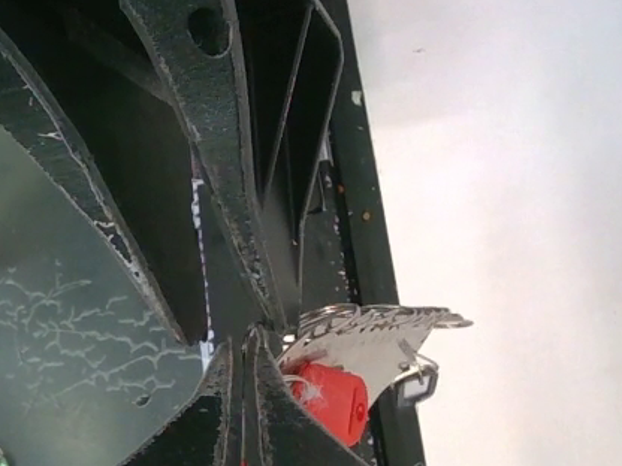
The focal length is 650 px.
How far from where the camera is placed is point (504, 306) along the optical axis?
48.0 centimetres

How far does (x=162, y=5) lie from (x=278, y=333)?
0.082 m

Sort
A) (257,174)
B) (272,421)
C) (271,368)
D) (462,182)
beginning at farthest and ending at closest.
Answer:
1. (462,182)
2. (257,174)
3. (271,368)
4. (272,421)

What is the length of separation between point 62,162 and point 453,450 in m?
0.400

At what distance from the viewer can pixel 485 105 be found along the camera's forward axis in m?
0.519

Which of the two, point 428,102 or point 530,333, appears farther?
point 428,102

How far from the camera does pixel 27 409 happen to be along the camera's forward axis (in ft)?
1.796

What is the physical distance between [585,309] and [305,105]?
36.1 centimetres

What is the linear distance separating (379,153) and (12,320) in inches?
14.31

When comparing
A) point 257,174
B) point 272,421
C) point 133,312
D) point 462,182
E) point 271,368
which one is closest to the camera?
point 272,421

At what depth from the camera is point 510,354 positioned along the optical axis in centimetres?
47.1

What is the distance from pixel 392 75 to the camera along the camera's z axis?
544mm

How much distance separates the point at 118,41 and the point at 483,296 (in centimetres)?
38.2

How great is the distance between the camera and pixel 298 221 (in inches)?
6.62

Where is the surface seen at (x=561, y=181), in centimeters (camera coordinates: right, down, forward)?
(18.1, -3.6, 49.2)

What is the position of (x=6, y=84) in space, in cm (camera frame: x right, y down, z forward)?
(-6.3, -3.1, 12.9)

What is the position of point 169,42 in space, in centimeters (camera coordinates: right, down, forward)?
(-2.6, -3.4, 11.8)

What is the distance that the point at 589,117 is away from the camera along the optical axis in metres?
0.497

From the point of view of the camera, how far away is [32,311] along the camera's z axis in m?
0.569

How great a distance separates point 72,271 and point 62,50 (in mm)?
470

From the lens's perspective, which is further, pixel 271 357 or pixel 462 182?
pixel 462 182

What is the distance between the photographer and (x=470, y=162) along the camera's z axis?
51.1 cm

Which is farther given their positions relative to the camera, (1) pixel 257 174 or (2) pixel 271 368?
(1) pixel 257 174
